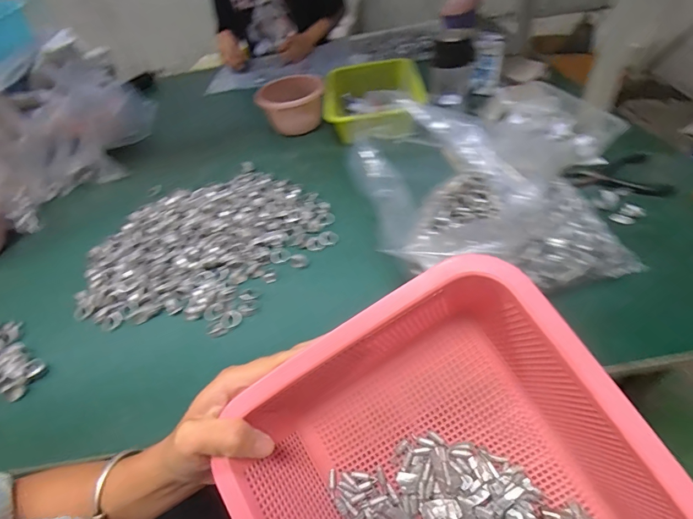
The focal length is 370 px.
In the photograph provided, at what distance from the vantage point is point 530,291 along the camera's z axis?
0.205 m

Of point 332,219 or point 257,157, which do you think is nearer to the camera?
point 332,219

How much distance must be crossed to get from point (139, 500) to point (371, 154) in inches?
14.47

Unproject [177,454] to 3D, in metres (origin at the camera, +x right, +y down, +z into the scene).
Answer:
(-0.101, 0.117, 0.222)

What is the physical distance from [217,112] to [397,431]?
1062 millimetres

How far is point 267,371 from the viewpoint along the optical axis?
0.235 meters

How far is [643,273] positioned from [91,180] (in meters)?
1.014

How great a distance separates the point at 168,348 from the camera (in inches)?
18.72

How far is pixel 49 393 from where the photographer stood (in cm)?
47.4

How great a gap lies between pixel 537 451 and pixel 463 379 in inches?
2.75

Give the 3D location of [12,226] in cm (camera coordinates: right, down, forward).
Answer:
(-64.0, -6.4, 71.0)

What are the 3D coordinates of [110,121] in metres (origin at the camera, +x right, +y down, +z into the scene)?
(-0.548, -0.322, 0.862)

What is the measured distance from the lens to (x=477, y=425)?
0.278 metres

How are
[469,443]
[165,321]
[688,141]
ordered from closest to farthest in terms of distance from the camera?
1. [469,443]
2. [165,321]
3. [688,141]

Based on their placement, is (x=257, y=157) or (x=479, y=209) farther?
(x=257, y=157)

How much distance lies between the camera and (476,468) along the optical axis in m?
0.266

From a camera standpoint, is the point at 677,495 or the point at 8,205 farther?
the point at 8,205

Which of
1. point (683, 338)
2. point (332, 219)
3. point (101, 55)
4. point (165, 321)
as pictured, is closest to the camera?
point (683, 338)

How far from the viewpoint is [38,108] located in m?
0.905

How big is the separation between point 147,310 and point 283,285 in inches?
7.67

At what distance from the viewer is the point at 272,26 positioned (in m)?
1.155

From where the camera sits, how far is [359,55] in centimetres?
108.8

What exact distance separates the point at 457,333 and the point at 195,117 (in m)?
1.013
